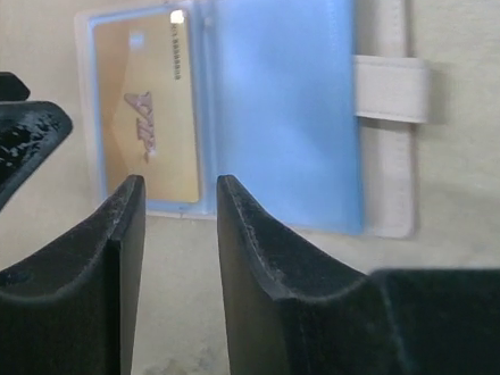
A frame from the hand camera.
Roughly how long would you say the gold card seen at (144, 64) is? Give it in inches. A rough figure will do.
Around 3 in long.
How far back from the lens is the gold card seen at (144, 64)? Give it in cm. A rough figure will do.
I'd say 24 cm.
